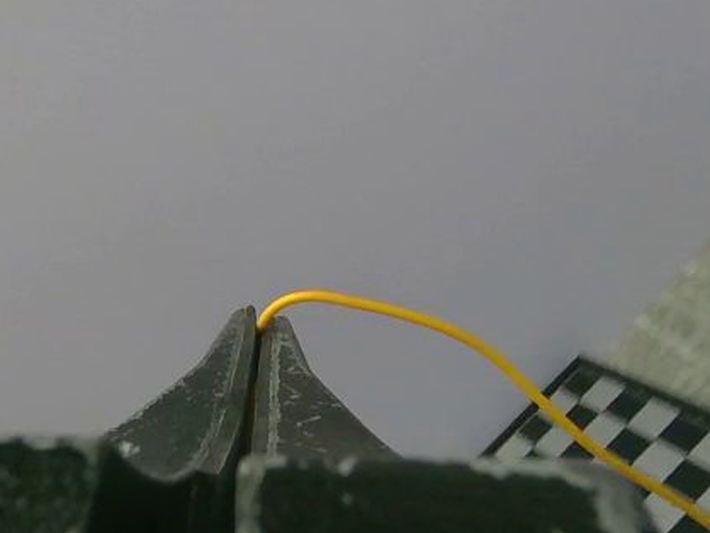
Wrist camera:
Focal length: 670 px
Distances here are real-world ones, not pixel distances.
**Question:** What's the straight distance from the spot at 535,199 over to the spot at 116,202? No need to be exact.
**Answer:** 18 in.

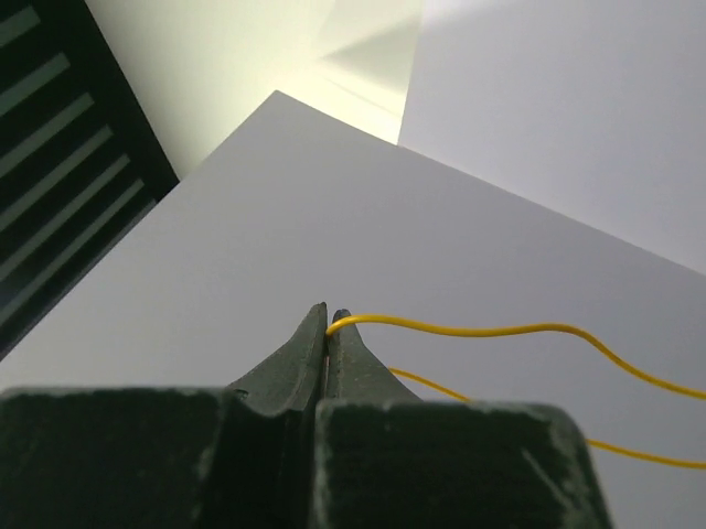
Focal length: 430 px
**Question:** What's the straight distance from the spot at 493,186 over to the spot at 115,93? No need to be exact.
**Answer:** 57 in.

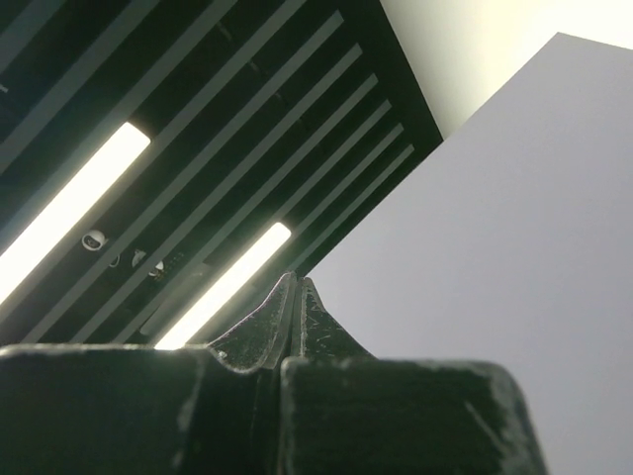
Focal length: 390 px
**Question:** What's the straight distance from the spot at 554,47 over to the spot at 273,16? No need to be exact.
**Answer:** 35 in.

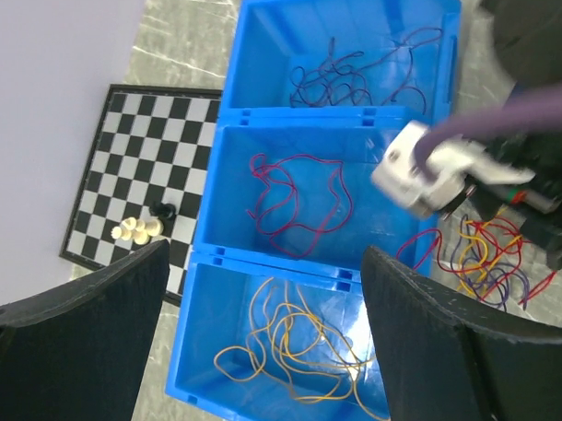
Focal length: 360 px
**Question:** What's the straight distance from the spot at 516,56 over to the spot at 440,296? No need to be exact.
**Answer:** 5 in.

